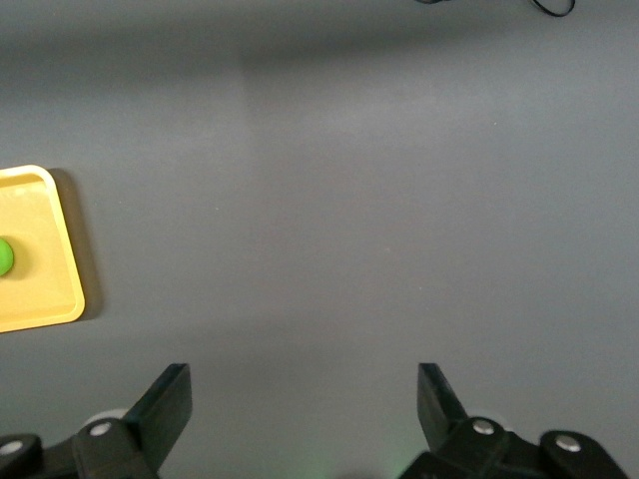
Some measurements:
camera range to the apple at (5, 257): 640 millimeters.
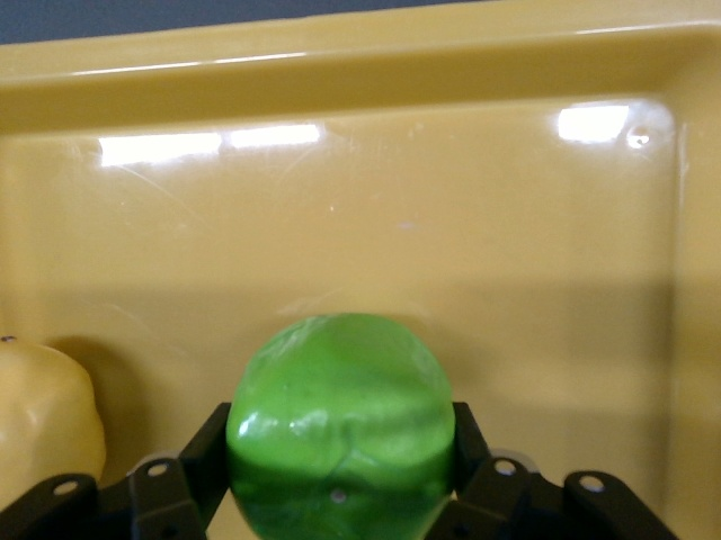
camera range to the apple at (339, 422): 117 millimeters.
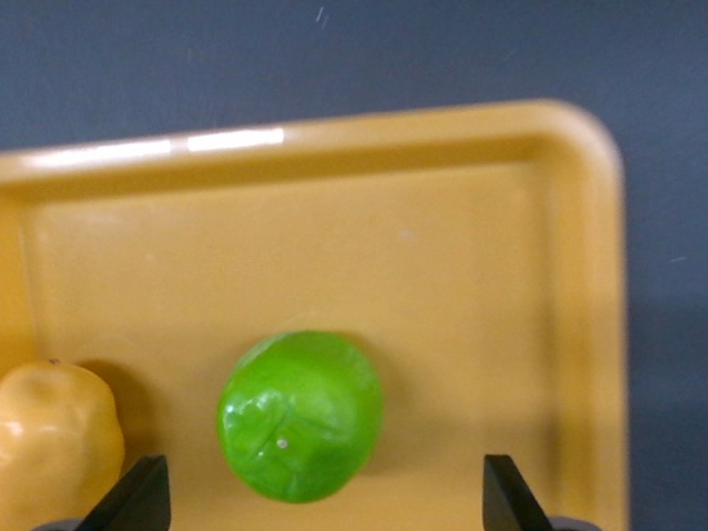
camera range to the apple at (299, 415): 217 millimeters.
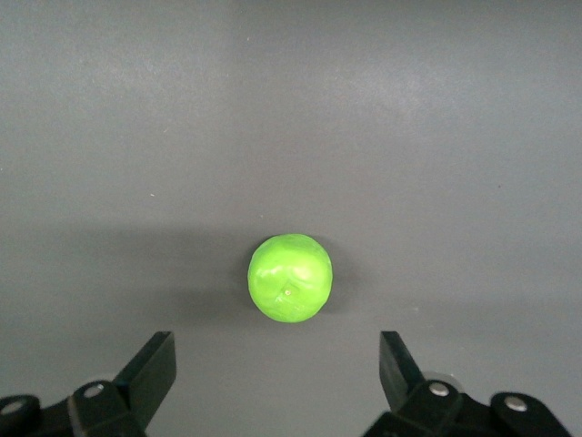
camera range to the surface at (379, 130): 333 millimeters.
